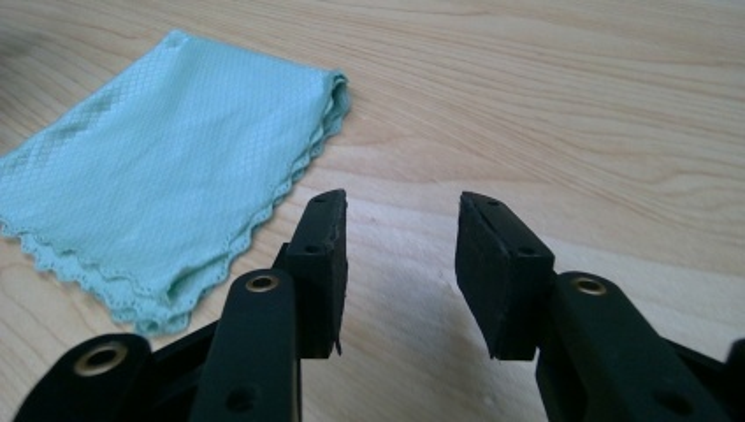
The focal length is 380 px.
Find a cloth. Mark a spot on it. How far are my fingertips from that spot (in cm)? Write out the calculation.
Where the fingertips would meet: at (402, 233), depth: about 11.2 cm
Cloth: at (143, 185), depth: about 16.3 cm
Forward = object depth - fingertip depth = 16.3 - 11.2 = 5.1 cm
Right of the fingertips: about -10.7 cm
Down from the fingertips: about -1.7 cm
Distance = sqrt(forward^2 + right^2 + down^2) = sqrt(5.1^2 + (-10.7)^2 + (-1.7)^2) = 12.0 cm
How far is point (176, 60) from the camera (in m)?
0.210
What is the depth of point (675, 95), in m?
0.156
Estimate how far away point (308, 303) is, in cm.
7.3
